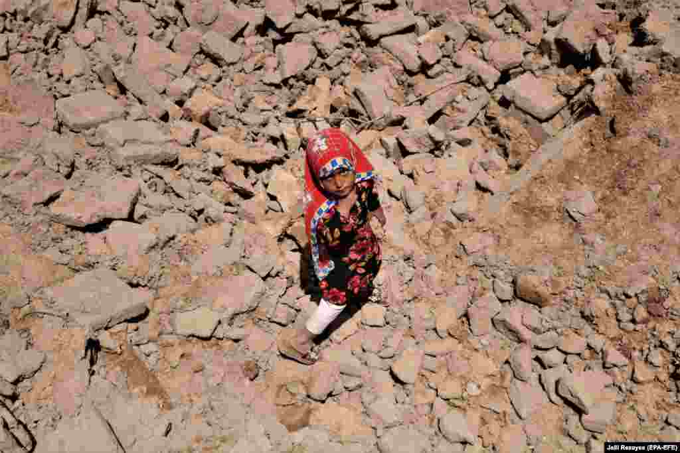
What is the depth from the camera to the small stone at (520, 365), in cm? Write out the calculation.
Edges: (520, 345), (520, 380)
True span across the view: about 24.1 cm
Span in the image = 380 - 345 = 35 px
Focal length: about 490 px
Distance from the camera = focal length * true span / span in the image = 490 * 24.1 / 35 = 337.4 cm
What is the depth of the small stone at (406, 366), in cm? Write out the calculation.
Edges: (408, 348), (408, 384)
True span across the view: about 25.4 cm
Span in the image = 384 - 348 = 36 px
Distance from the camera = focal length * true span / span in the image = 490 * 25.4 / 36 = 345.7 cm
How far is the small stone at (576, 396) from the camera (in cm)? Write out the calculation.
Edges: (558, 378), (593, 404)
True span across the view: about 28.0 cm
Span in the image = sqrt((593 - 558)^2 + (404 - 378)^2) = 44 px
Distance from the camera = focal length * true span / span in the image = 490 * 28.0 / 44 = 311.8 cm
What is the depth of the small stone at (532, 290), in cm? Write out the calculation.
Edges: (513, 286), (550, 298)
True span across the view: about 27.4 cm
Span in the image = sqrt((550 - 513)^2 + (298 - 286)^2) = 39 px
Distance from the camera = focal length * true span / span in the image = 490 * 27.4 / 39 = 344.3 cm
